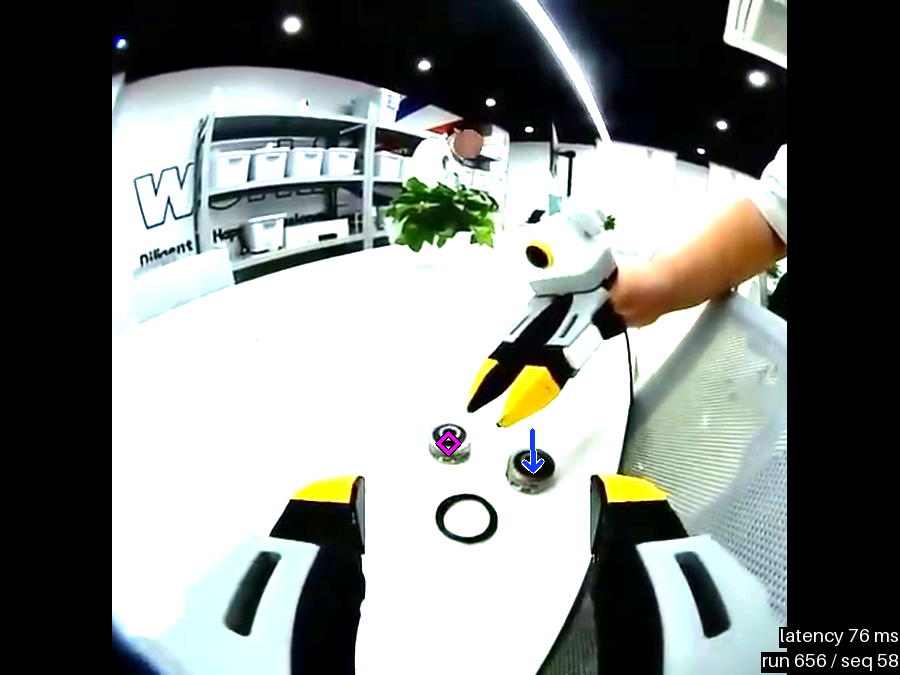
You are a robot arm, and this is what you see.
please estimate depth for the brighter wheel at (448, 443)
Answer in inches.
10.0
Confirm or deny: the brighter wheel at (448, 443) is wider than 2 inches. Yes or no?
No
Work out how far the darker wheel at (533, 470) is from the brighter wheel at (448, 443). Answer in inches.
3.1
